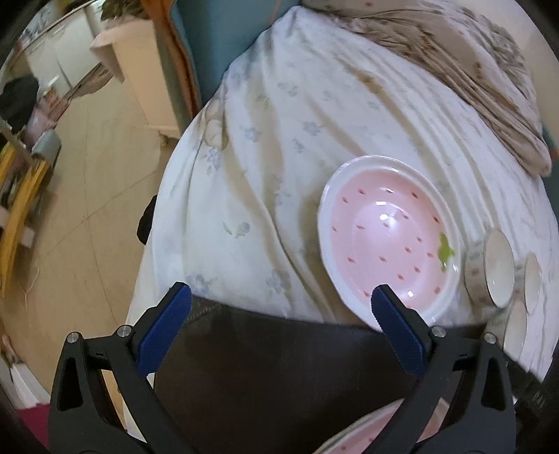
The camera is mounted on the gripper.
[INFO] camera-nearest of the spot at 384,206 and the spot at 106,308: spot at 384,206
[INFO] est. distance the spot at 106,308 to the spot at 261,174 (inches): 29.3
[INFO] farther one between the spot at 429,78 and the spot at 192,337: spot at 429,78
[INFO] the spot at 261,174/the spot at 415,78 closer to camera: spot at 261,174
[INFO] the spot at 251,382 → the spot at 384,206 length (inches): 9.1
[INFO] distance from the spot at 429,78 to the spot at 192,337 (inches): 33.1
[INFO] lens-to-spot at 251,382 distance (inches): 5.9
